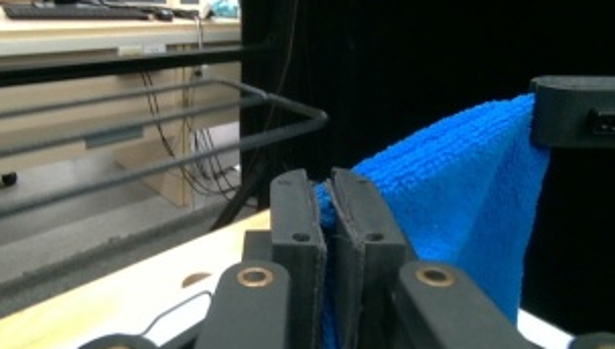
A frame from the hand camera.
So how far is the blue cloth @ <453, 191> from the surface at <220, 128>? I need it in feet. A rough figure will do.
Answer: about 6 feet
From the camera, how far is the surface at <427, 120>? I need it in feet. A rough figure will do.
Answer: about 5 feet
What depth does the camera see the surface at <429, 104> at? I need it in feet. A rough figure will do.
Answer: about 4 feet
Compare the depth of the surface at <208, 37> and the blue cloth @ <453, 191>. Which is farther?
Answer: the surface at <208, 37>
